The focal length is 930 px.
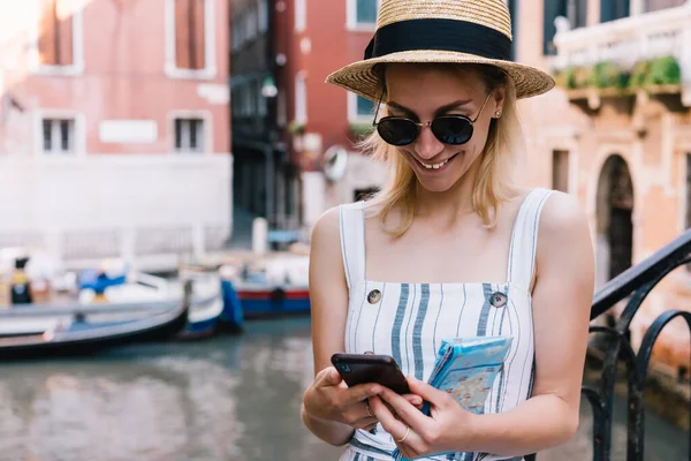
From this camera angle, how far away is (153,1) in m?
12.5

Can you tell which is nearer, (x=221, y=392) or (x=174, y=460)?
(x=174, y=460)

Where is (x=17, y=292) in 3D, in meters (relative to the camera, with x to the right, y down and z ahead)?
(-3.25, 0.61, 9.27)

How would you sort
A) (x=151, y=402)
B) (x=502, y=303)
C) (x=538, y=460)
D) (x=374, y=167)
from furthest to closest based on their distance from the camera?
(x=374, y=167) > (x=151, y=402) > (x=538, y=460) > (x=502, y=303)

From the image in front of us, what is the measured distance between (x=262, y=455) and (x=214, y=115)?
7.21 metres

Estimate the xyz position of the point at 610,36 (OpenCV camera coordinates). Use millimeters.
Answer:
(2210, -1616, 7770)

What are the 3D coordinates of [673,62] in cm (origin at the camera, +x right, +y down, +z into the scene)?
(244, -125, 695)

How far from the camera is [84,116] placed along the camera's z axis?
12.4 m

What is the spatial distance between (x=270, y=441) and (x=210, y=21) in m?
7.59

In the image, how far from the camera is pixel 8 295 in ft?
30.5

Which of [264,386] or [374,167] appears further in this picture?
[374,167]

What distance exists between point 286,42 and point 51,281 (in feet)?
21.0

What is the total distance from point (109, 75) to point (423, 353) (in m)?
12.2

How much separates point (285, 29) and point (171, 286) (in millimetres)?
5580

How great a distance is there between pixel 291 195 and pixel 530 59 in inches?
233

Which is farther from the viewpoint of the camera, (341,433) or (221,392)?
(221,392)

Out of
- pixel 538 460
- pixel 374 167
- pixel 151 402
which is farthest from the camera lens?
pixel 374 167

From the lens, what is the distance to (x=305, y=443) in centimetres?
693

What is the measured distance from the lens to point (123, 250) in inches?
467

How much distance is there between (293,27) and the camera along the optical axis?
47.1 feet

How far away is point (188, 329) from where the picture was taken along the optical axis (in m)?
10.0

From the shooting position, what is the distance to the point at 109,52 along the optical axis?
12.5 m

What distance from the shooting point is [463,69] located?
961 millimetres
